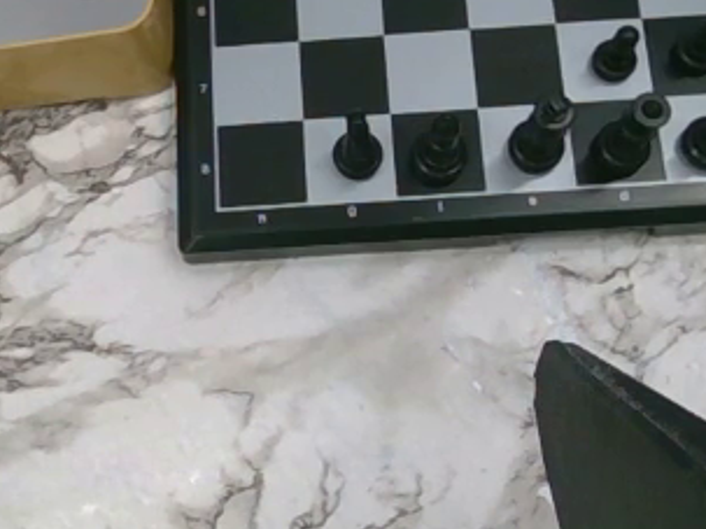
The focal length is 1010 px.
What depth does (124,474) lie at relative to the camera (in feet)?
1.153

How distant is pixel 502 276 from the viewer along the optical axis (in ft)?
1.213

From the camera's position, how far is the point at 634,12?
1.236 feet

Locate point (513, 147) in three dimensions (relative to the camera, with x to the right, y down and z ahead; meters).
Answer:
(0.055, -0.041, 0.357)

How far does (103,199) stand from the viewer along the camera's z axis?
1.234 feet

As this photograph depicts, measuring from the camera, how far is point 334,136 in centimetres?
36.5

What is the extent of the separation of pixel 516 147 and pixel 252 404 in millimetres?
129

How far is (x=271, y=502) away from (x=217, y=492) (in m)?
0.019

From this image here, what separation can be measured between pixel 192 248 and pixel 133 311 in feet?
0.111

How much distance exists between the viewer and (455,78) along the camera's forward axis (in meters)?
0.370

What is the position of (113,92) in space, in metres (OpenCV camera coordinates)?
(-0.092, -0.066, 0.378)

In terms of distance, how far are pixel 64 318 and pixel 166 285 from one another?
39 mm

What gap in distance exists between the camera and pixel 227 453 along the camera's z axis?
1.160ft

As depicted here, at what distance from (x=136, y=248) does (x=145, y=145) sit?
0.041m

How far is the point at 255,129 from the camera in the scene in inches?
14.40

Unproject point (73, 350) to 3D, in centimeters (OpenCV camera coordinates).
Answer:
(-10.2, 3.1, 36.2)

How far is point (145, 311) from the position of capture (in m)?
0.366

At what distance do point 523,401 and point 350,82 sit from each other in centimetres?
13.0
